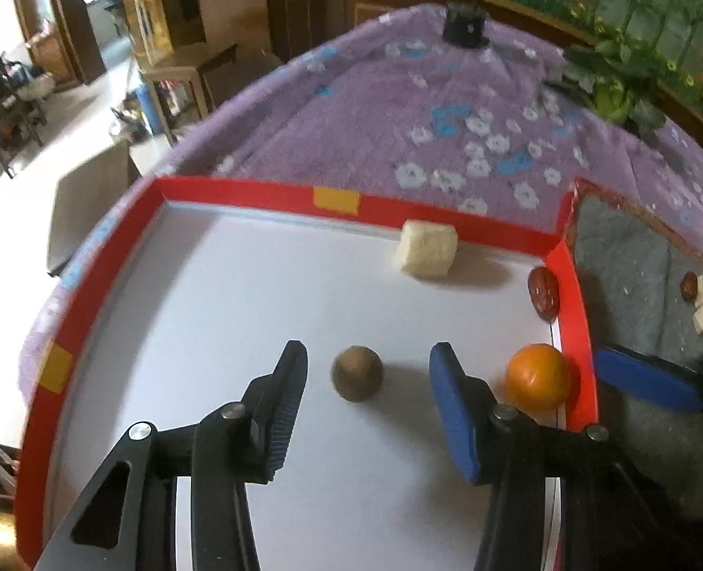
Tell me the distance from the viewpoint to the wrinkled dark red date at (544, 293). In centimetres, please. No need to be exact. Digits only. 15
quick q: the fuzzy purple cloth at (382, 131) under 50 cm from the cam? yes
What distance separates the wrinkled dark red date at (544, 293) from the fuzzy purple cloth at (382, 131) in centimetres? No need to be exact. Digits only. 17
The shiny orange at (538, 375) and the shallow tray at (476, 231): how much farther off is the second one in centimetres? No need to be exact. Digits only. 5
